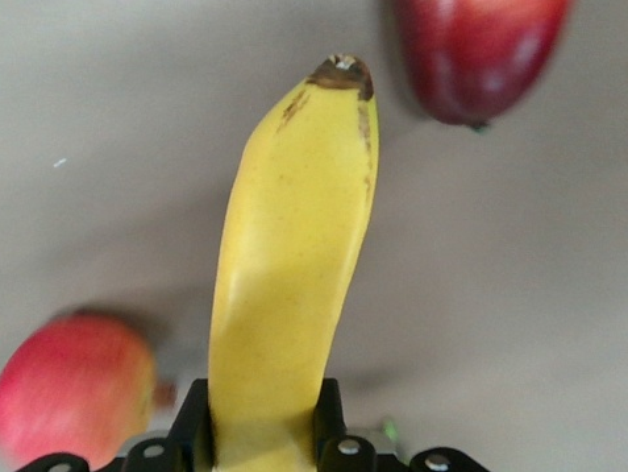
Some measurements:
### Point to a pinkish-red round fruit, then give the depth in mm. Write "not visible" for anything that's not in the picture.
<71, 388>, 234 mm

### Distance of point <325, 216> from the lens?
The depth is 120 mm.

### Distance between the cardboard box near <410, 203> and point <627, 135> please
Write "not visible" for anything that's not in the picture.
not visible

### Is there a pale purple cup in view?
no

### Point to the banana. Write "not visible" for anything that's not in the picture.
<294, 264>

